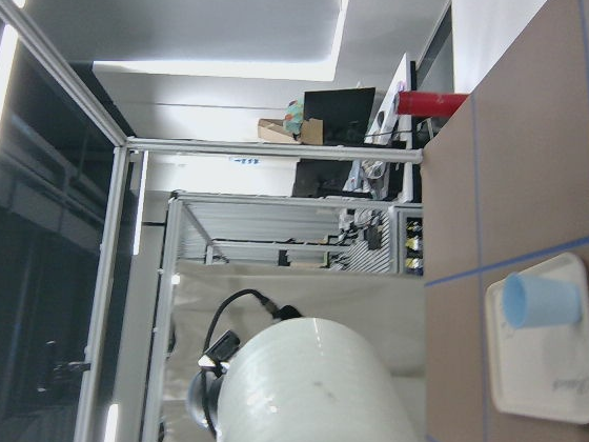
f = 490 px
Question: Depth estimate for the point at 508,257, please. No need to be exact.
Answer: Around 90 centimetres.

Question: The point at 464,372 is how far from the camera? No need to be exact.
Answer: Around 109 centimetres.

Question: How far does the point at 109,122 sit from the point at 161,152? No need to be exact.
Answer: Around 21 centimetres.

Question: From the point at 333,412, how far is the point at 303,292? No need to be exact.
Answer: Around 184 centimetres.

